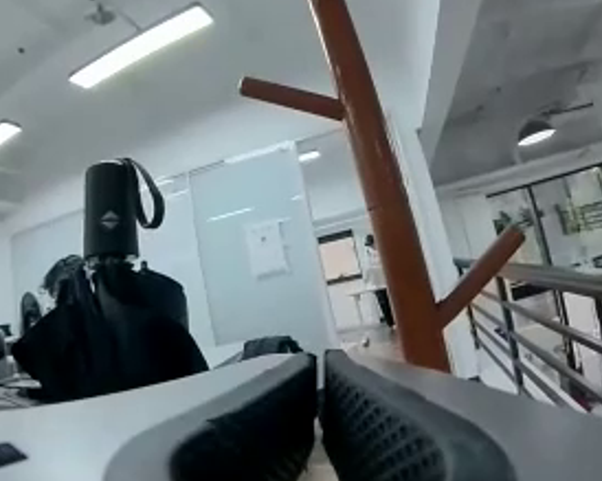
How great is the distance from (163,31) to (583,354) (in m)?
7.812

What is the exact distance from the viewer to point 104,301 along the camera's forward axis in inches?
6.83

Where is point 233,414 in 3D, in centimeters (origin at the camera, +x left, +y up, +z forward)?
(1.7, -4.4, 8.2)

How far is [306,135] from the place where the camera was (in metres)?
3.183

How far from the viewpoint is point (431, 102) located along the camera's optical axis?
7.259 ft

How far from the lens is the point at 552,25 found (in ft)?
9.304

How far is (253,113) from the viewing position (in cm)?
336.8

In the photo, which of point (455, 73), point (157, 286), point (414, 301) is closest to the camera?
point (157, 286)

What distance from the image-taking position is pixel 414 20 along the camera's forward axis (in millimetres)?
1802

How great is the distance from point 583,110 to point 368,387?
5.943 metres

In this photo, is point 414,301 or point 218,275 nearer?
point 414,301

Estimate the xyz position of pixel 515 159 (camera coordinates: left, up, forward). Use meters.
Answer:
(-3.604, 1.277, 4.853)

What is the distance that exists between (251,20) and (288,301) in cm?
281.0

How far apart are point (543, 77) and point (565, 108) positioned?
60.0cm

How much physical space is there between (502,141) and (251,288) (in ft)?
15.393

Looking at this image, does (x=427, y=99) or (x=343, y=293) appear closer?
(x=427, y=99)

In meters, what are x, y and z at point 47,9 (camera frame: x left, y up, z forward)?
(2.417, 2.024, 2.223)

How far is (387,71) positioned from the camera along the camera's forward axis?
110.58 inches

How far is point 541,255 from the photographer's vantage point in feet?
16.963

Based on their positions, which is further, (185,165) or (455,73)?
(185,165)

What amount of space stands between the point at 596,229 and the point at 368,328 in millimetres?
4579

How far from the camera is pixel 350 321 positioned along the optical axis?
5.544m

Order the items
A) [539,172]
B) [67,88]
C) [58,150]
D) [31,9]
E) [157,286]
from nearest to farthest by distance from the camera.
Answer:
[157,286] → [31,9] → [67,88] → [58,150] → [539,172]
